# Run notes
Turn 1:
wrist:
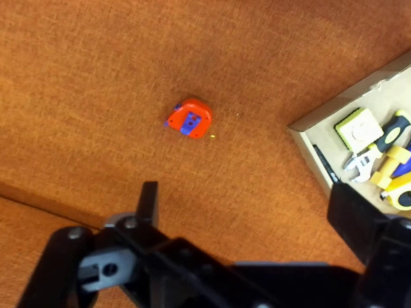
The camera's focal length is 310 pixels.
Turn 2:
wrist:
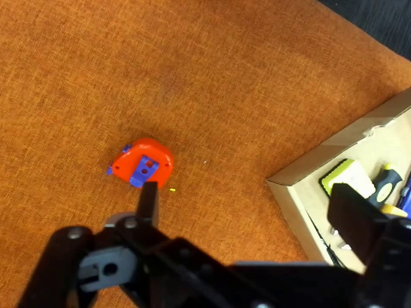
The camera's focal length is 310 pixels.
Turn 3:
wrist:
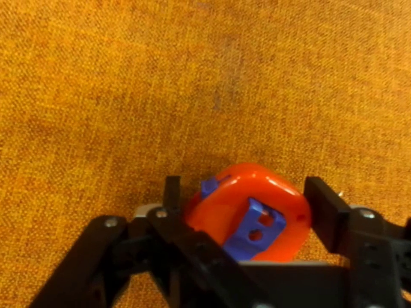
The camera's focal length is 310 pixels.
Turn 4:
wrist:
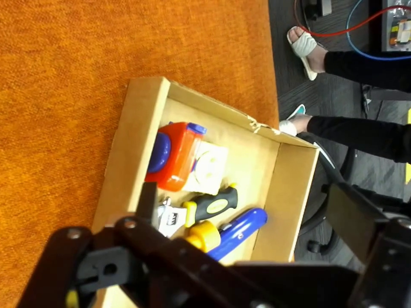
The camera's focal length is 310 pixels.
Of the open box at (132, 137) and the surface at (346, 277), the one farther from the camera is the open box at (132, 137).
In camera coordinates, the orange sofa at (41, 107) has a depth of 22 cm.
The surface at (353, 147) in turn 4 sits 121 cm from the camera.
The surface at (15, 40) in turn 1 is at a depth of 45 cm.
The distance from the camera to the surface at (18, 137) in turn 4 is 22 cm.
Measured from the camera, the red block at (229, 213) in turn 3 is 15 cm away.
